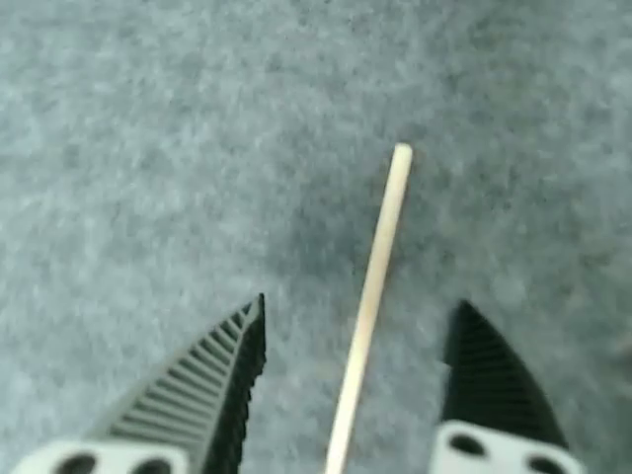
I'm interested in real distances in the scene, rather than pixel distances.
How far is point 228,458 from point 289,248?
0.075 meters

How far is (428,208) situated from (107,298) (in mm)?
113

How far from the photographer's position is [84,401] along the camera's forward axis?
0.523 feet

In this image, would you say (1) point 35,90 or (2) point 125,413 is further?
(1) point 35,90

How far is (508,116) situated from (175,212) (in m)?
0.113

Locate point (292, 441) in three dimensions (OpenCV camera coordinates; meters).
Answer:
(-0.005, 0.073, 0.159)

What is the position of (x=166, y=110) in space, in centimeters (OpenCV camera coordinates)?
(-4.6, -4.1, 14.7)

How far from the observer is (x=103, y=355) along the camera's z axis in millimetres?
158

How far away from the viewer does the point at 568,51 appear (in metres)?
0.139

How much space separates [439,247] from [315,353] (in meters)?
0.055

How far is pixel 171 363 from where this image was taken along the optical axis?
0.095 metres

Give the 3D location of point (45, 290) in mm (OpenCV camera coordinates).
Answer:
(-90, 19, 156)

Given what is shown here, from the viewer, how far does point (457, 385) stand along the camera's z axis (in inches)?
3.80

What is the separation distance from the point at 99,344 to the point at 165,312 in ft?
0.087

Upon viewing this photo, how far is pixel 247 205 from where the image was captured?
0.150 m

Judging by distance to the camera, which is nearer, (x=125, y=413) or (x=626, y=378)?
(x=125, y=413)

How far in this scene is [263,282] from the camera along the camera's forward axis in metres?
0.153

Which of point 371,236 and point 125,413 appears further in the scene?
point 371,236

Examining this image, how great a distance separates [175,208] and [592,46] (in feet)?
0.466

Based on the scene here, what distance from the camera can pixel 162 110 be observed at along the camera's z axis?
0.147 meters

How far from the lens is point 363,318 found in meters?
0.152
